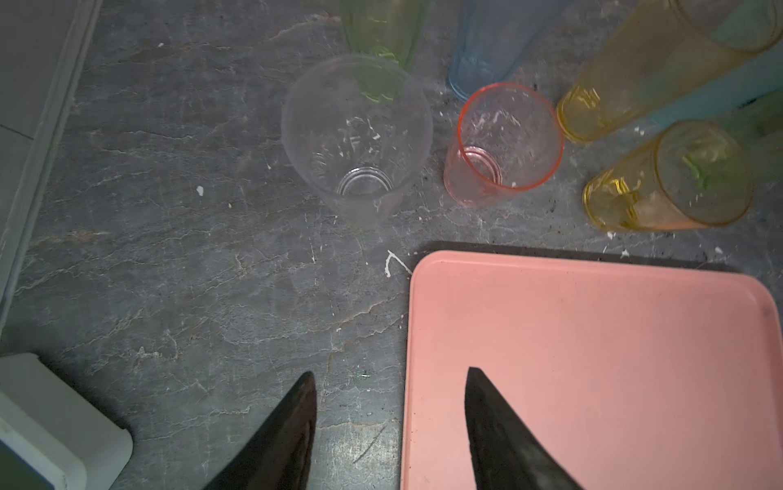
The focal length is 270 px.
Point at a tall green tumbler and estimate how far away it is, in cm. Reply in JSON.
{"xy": [381, 24], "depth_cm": 21.5}
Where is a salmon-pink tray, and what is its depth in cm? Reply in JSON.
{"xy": [632, 359], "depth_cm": 27.4}
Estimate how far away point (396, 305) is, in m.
0.272
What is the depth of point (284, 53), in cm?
31.3
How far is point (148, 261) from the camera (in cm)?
26.6
